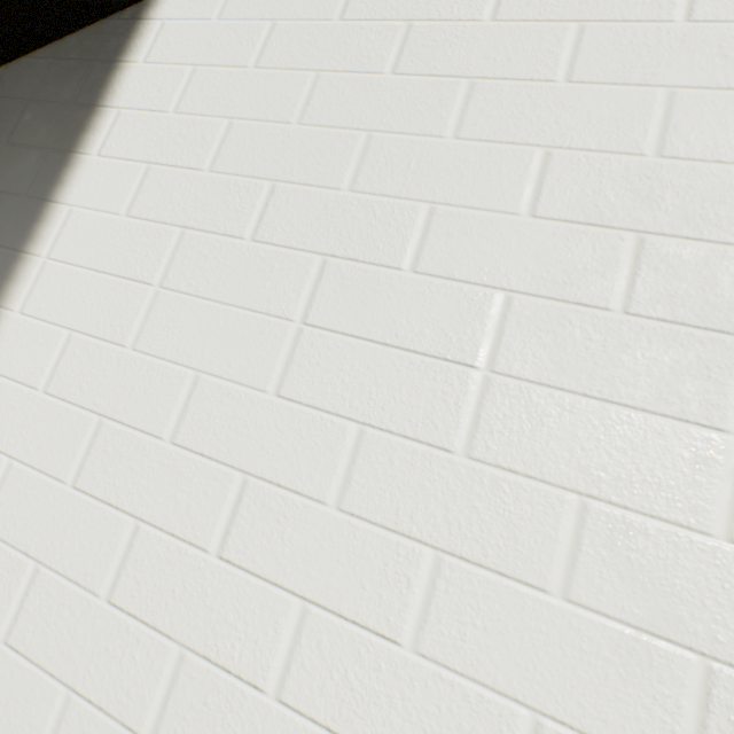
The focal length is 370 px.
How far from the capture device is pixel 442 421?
691mm

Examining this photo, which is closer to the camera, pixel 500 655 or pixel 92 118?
pixel 500 655

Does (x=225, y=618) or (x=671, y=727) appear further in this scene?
(x=225, y=618)

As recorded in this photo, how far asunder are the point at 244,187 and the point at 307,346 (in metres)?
0.47

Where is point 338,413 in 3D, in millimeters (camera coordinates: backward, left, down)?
(-737, 56, 93)

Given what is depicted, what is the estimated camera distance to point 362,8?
979 mm

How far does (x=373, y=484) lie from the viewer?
27.2 inches

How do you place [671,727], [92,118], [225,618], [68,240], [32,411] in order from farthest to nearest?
[92,118] → [68,240] → [32,411] → [225,618] → [671,727]

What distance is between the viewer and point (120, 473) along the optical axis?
0.81 meters

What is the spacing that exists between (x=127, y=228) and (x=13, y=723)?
1.11 metres

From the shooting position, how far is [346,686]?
62cm

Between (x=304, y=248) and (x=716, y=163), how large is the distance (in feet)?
2.71

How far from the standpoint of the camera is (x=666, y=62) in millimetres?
760

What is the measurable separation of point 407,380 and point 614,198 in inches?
21.2

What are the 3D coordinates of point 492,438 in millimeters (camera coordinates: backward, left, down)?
(-666, -228, 130)

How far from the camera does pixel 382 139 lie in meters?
0.87

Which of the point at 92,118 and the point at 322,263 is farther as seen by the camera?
the point at 92,118

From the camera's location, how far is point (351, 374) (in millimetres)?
750

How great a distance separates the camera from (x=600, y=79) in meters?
0.78

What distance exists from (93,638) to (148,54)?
1559 mm

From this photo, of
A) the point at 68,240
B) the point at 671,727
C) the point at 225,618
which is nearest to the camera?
the point at 671,727

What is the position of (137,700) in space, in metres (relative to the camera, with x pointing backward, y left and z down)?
(-0.69, 0.43, 0.63)

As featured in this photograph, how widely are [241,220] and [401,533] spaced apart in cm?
80
